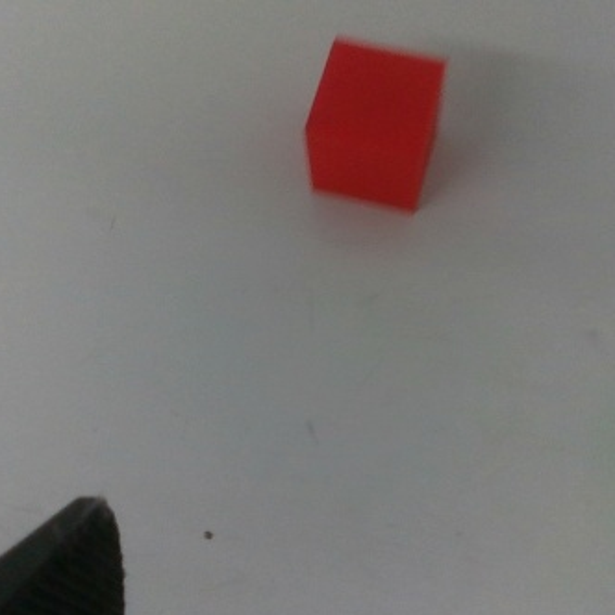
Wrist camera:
<question>Give me the depth of the red cube. A rough figure will do.</question>
<answer>Around 0.35 metres.</answer>
